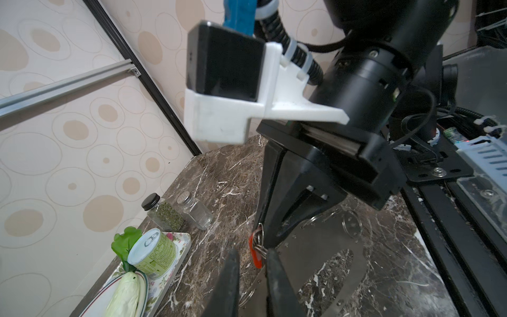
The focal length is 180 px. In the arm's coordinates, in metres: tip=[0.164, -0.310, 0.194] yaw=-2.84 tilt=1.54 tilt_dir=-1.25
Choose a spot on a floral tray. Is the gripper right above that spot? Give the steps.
Floral tray: at (159, 285)
Going straight down, the gripper lands: below the image
Error right in the image ≈ -0.292 m
Error up in the image ≈ 0.139 m
Image right, in the arm's axes = (cos(yaw), sin(yaw)) = (cos(-2.84), sin(-2.84)) = (-0.955, -0.297)
Image up, in the arm's axes = (-sin(yaw), cos(yaw)) = (0.297, -0.955)
Move = error right × image right + error up × image up = -0.292 × (-0.955, -0.297) + 0.139 × (0.297, -0.955) = (0.320, -0.046) m
Goal = tip + move = (0.164, -0.310) + (0.320, -0.046) = (0.484, -0.356) m
Distance to move = √(0.320² + (-0.046)²) = 0.323 m
Lined up (within 0.02 m)? 0.323 ≥ 0.02, so no
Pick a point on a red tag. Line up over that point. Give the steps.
Red tag: at (256, 259)
Going straight down, the gripper lands: below the image
Error right in the image ≈ -0.021 m
Error up in the image ≈ 0.039 m
Image right, in the arm's axes = (cos(yaw), sin(yaw)) = (cos(-2.84), sin(-2.84)) = (-0.955, -0.297)
Image up, in the arm's axes = (-sin(yaw), cos(yaw)) = (0.297, -0.955)
Move = error right × image right + error up × image up = -0.021 × (-0.955, -0.297) + 0.039 × (0.297, -0.955) = (0.032, -0.031) m
Goal = tip + move = (0.164, -0.310) + (0.032, -0.031) = (0.196, -0.341) m
Distance to move = √(0.032² + (-0.031)²) = 0.045 m
Lined up already (within 0.02 m)? 0.045 ≥ 0.02, so no
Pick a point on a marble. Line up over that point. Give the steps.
Marble: at (402, 288)
Going straight down, the gripper lands: below the image
Error right in the image ≈ 0.095 m
Error up in the image ≈ 0.046 m
Image right, in the arm's axes = (cos(yaw), sin(yaw)) = (cos(-2.84), sin(-2.84)) = (-0.955, -0.297)
Image up, in the arm's axes = (-sin(yaw), cos(yaw)) = (0.297, -0.955)
Move = error right × image right + error up × image up = 0.095 × (-0.955, -0.297) + 0.046 × (0.297, -0.955) = (-0.077, -0.072) m
Goal = tip + move = (0.164, -0.310) + (-0.077, -0.072) = (0.087, -0.382) m
Distance to move = √((-0.077)² + (-0.072)²) = 0.105 m
Lined up already (within 0.02 m)? 0.105 ≥ 0.02, so no
